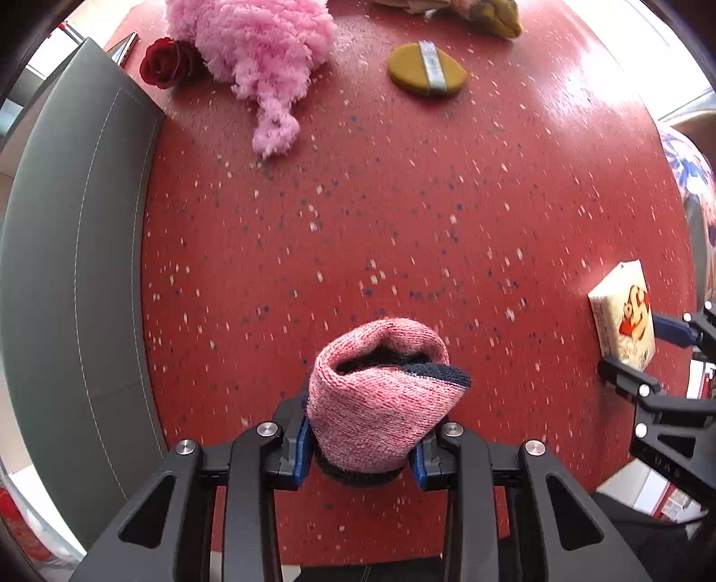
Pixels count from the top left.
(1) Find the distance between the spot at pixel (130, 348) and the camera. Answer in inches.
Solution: 4.1
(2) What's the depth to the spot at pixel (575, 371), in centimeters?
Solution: 14.5
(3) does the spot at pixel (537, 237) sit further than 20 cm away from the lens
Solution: No.
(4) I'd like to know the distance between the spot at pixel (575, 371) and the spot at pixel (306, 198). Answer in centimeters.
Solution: 20.5
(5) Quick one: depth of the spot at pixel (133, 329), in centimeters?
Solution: 10.6
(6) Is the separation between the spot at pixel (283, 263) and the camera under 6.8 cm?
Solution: No.
